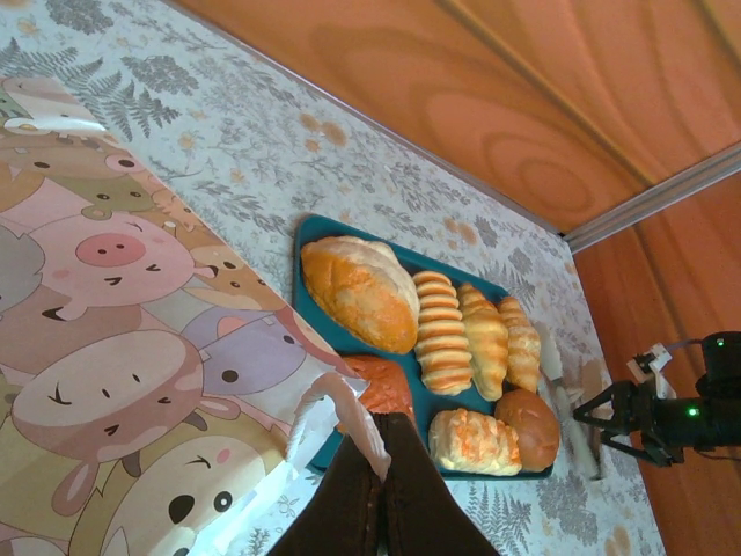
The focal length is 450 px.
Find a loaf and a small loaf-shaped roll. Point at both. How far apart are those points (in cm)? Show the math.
Loaf: pixel (356, 278), depth ≈ 43.0 cm
Small loaf-shaped roll: pixel (471, 443), depth ≈ 44.6 cm
Offset across the image ≈ 19.9 cm
Depth offset = 44.6 − 43.0 = 1.6 cm
Straight-line distance = √(offset across the image² + depth offset²) = √(19.9² + 1.6²) = 20.0 cm
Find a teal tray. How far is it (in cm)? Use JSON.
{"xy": [315, 228], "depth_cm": 50.0}
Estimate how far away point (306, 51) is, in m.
0.62
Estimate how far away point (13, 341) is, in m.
0.14
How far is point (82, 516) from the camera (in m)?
0.12
